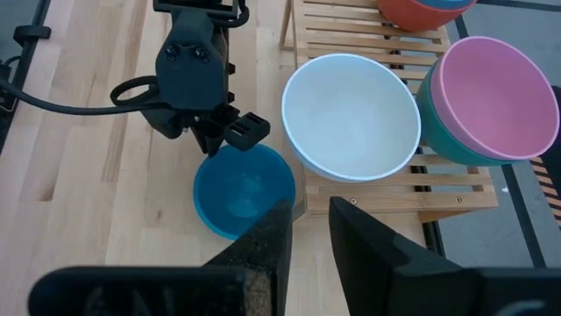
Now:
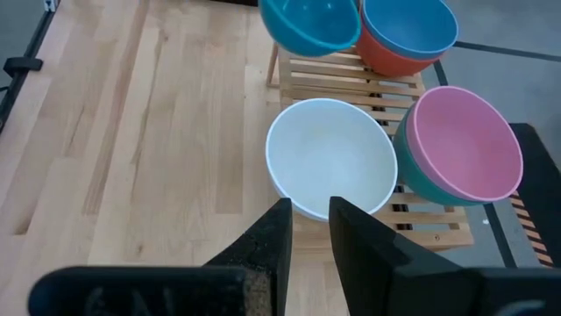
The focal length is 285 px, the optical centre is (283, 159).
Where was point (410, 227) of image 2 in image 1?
[429, 189]
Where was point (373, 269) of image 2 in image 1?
on the gripper
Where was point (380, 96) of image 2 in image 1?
[401, 53]
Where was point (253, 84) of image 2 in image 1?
[266, 48]
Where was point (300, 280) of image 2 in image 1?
[316, 244]
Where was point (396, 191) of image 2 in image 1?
[416, 153]
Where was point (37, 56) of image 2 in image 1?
[44, 24]
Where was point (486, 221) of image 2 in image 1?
[505, 189]
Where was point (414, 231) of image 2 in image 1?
[433, 193]
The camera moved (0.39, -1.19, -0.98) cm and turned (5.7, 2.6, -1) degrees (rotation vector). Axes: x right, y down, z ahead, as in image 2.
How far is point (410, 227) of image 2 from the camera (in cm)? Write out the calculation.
Same point in image 1: (429, 189)
Lens distortion: small
Without the rotation = (429, 189) rotated by (-5.7, -2.6, 1) degrees = (414, 220)
Disparity in y = 220 - 227 = -7 px, too small to triangulate
Depth ≈ 37.6 cm
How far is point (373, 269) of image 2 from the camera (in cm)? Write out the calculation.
Same point in image 1: it moves with the camera, so can't triangulate
Depth ≈ 6.6 cm
